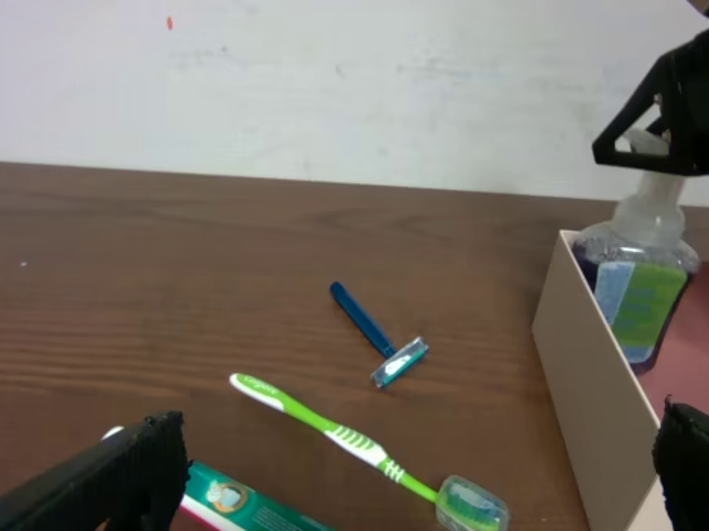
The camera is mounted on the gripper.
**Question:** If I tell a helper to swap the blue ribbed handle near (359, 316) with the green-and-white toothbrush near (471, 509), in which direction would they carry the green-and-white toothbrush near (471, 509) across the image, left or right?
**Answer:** Left.

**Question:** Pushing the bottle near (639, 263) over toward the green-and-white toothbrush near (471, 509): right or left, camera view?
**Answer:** Left.

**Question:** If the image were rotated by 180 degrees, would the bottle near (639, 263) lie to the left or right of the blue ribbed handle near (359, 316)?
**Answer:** Left.

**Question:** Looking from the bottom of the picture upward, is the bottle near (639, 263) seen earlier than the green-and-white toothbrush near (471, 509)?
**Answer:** No.

